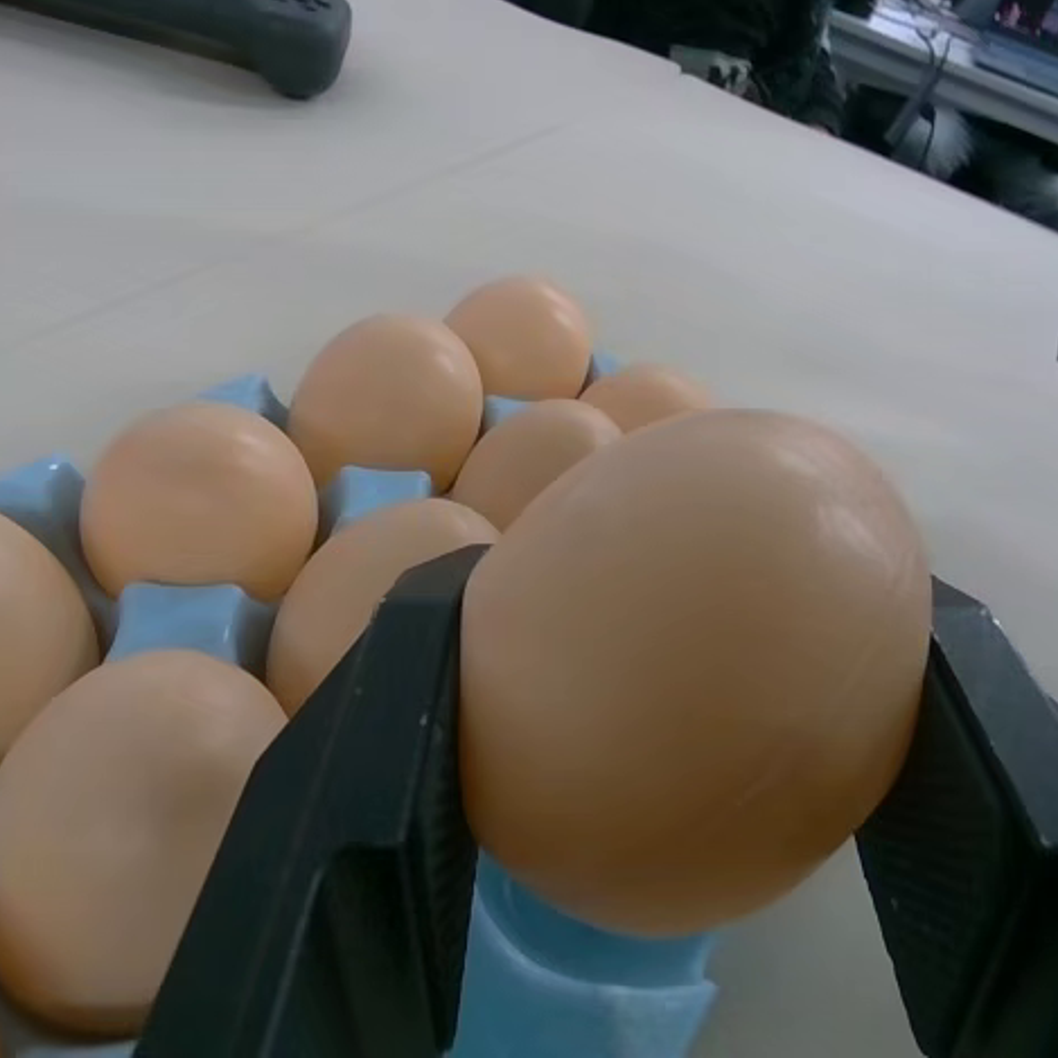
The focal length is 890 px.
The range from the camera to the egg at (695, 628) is 67 millimeters.
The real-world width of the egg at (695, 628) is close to 37 millimeters.
